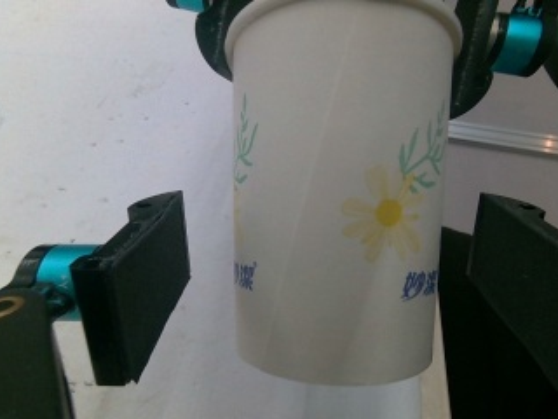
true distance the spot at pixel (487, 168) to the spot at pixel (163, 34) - 0.999 m.
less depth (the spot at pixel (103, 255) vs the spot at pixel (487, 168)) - The spot at pixel (103, 255).
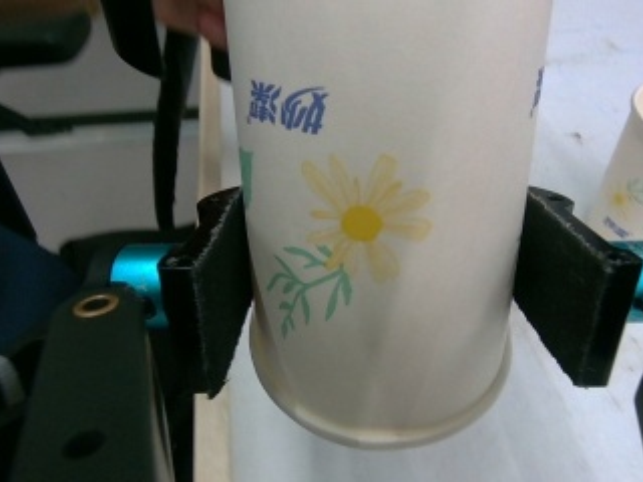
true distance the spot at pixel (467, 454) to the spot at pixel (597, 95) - 0.324 m.
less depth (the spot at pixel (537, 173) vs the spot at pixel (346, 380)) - The spot at pixel (346, 380).
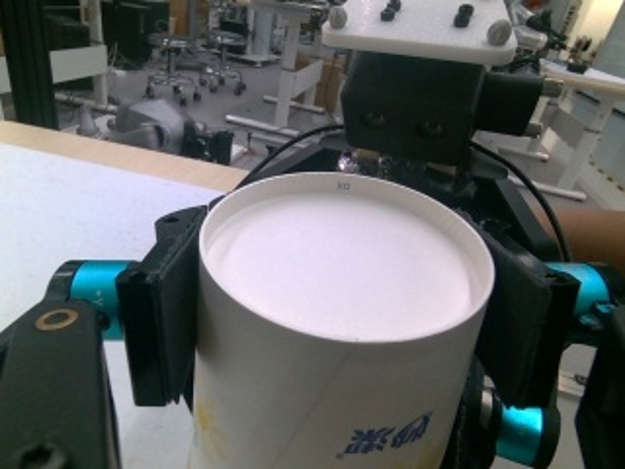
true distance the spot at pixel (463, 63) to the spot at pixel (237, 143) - 2.307 m.
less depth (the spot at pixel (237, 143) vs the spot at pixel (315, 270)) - The spot at pixel (315, 270).
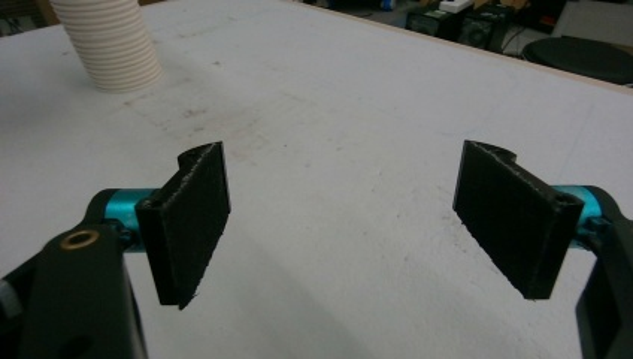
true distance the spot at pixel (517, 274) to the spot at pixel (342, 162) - 0.177 m.
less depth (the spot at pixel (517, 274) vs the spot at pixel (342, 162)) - The spot at pixel (517, 274).
